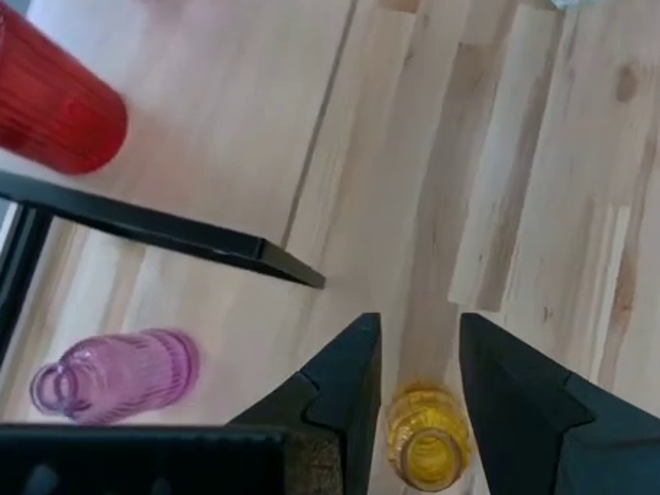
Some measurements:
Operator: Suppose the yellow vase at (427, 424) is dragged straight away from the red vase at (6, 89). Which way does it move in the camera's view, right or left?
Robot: right
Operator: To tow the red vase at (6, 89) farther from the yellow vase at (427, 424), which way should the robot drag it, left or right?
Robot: left
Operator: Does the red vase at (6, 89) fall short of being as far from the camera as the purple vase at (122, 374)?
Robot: yes
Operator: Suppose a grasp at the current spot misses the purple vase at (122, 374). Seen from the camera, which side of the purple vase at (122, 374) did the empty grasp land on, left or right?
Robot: right
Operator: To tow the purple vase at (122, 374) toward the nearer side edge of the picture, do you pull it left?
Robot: yes
